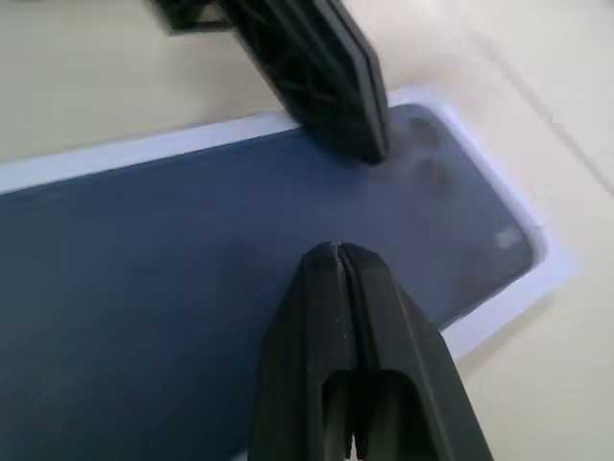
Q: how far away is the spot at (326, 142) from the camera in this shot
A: approximately 5.2 in
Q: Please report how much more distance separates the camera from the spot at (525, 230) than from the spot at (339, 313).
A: approximately 2.9 in
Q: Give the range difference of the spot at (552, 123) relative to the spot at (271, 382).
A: approximately 7.9 in
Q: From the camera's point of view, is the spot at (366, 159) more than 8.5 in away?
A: no
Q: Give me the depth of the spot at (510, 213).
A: approximately 5.5 in
